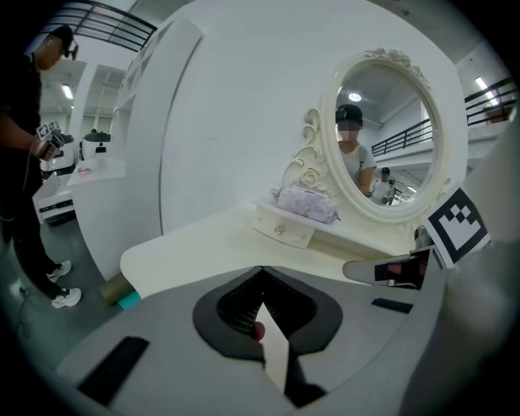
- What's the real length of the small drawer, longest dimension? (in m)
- 0.161 meters
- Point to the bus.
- Can't see any bus
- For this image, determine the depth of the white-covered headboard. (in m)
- No white-covered headboard in this image
